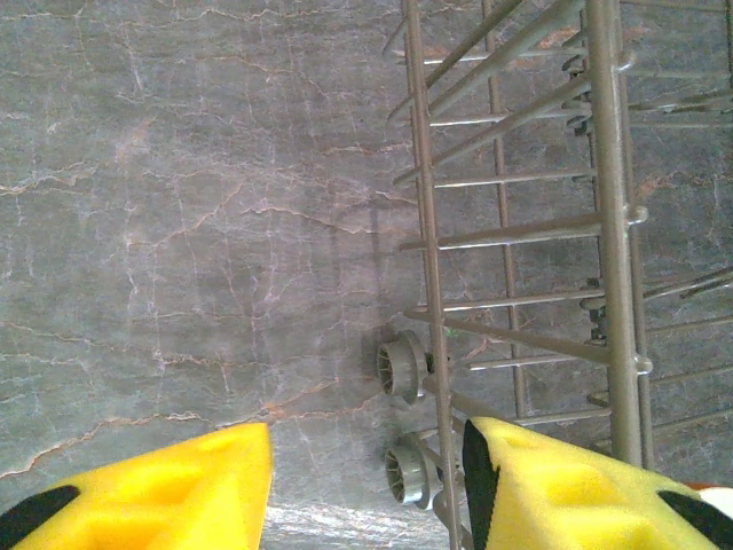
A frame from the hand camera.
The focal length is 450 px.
camera-to-dish rack near (607, 229) distance	88mm.
d(the dish rack near (607, 229), the surface at (318, 173))	166mm.
camera-to-surface at (716, 304) distance	308mm.
closest to lens, the surface at (128, 502) or the surface at (318, 173)	The surface at (128, 502).
the surface at (39, 465) depth value	196mm.
the surface at (373, 169) depth	241mm.
the surface at (146, 162) distance from lens	210mm.
